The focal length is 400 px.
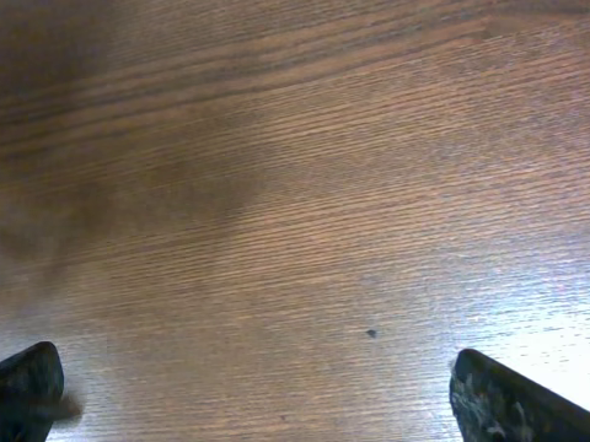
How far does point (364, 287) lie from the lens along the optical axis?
20.9cm

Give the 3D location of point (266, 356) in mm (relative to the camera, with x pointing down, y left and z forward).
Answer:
(73, 16, 213)

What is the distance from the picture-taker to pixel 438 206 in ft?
0.678

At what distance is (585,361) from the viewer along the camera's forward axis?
0.202 metres

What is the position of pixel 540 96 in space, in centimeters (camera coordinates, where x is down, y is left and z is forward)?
(-6.1, -11.9, 20.3)

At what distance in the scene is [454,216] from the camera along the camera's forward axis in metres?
0.206

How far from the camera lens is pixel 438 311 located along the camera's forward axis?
0.679 feet

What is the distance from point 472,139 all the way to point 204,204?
0.463 feet

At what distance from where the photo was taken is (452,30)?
0.676 ft

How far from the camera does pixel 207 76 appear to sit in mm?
215

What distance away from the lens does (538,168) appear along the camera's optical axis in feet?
0.668

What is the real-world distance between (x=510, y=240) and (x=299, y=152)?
0.371 ft

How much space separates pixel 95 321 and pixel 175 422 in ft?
0.240

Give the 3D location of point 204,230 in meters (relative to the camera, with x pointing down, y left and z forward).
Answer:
(0.005, 0.050, 0.215)

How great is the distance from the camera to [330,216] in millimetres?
210

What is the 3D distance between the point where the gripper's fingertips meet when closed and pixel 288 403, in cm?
13.3

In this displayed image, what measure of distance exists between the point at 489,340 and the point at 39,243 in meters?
0.251

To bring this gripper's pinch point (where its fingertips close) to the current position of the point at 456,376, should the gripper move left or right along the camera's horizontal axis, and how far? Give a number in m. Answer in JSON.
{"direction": "right", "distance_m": 0.046}

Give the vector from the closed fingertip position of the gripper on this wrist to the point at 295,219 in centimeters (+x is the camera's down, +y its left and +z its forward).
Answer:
(-3.6, -0.8, 11.7)

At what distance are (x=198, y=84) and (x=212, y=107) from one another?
0.050ft

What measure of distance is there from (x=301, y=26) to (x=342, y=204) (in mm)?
97

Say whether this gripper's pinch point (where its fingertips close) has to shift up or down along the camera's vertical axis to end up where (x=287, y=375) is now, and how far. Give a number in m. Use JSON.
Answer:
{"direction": "down", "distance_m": 0.047}
